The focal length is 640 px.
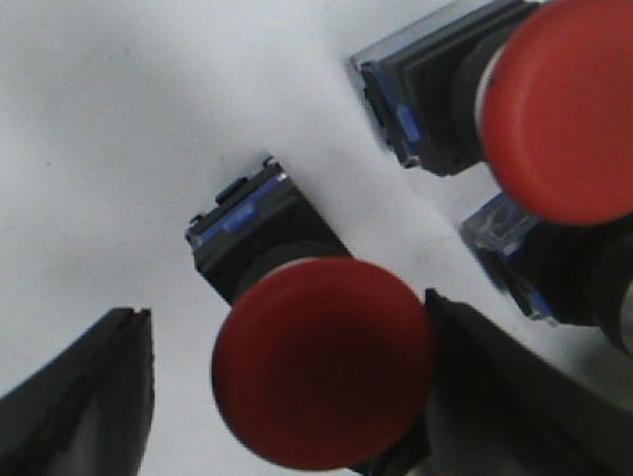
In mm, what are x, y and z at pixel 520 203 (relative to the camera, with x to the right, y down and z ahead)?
(34, -6, 111)

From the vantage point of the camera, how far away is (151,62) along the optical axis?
15.7 centimetres

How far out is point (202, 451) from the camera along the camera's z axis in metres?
0.195

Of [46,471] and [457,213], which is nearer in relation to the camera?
[46,471]

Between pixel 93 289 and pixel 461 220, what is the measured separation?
0.106 metres

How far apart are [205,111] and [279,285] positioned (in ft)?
0.249

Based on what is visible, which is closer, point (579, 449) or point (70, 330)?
point (579, 449)

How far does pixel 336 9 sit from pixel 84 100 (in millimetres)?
68

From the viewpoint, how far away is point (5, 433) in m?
0.075

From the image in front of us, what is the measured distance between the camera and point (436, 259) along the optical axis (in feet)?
0.633

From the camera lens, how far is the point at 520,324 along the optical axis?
207 millimetres

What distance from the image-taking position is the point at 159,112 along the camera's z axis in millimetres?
162

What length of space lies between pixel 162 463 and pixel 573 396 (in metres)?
0.138

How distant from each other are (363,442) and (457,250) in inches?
3.67

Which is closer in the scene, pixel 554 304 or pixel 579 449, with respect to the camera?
pixel 579 449

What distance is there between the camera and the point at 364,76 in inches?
6.16

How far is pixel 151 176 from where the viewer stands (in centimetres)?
16.6

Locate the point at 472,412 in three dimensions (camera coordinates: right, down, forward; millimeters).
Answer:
(24, 27, 103)

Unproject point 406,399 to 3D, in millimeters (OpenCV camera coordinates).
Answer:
(15, 27, 112)

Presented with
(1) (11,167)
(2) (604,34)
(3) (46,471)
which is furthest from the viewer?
(1) (11,167)

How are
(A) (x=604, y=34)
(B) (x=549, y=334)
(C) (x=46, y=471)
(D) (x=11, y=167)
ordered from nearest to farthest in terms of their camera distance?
(C) (x=46, y=471) → (A) (x=604, y=34) → (D) (x=11, y=167) → (B) (x=549, y=334)

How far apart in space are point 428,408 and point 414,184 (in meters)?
0.078

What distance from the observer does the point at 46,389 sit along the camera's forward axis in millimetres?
87
